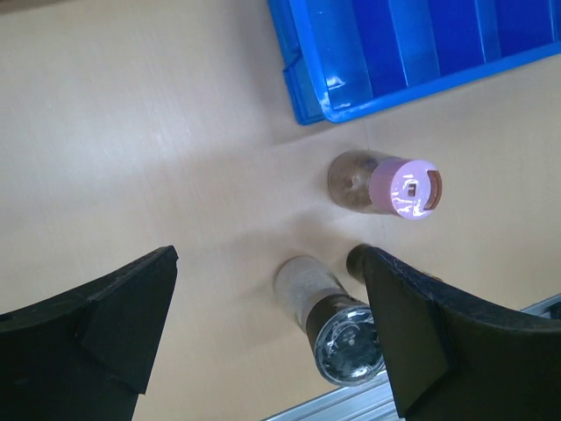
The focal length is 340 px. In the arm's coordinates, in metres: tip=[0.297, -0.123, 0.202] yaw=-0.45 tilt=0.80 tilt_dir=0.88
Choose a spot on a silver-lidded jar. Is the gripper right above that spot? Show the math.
Silver-lidded jar: pixel (336, 320)
Going straight down, the gripper lands at: (229, 209)
Offset right in the picture ≈ 0.060 m
Offset up in the picture ≈ -0.067 m
Picture right, in the arm's axes = (cos(yaw), sin(yaw)) = (cos(-0.45), sin(-0.45)) = (0.900, -0.435)
Picture up, in the arm's axes = (-sin(yaw), cos(yaw)) = (0.435, 0.900)
Move = offset right · picture right + offset up · picture up = 0.060 · (0.900, -0.435) + (-0.067) · (0.435, 0.900) = (0.025, -0.086) m
Target = tip + move = (0.297, -0.123) + (0.025, -0.086) = (0.322, -0.209) m
Distance to move = √(0.025² + (-0.086)²) = 0.090 m
Lined up (within 0.02 m)? 0.090 ≥ 0.02, so no
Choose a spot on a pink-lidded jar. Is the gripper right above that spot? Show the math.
Pink-lidded jar: pixel (369, 181)
Going straight down, the gripper lands at: (229, 209)
Offset right in the picture ≈ 0.108 m
Offset up in the picture ≈ 0.027 m
Picture right, in the arm's axes = (cos(yaw), sin(yaw)) = (cos(-0.45), sin(-0.45)) = (0.900, -0.435)
Picture up, in the arm's axes = (-sin(yaw), cos(yaw)) = (0.435, 0.900)
Move = offset right · picture right + offset up · picture up = 0.108 · (0.900, -0.435) + 0.027 · (0.435, 0.900) = (0.109, -0.023) m
Target = tip + move = (0.297, -0.123) + (0.109, -0.023) = (0.406, -0.146) m
Distance to move = √(0.109² + (-0.023)²) = 0.111 m
Lined up (within 0.02 m)? 0.111 ≥ 0.02, so no
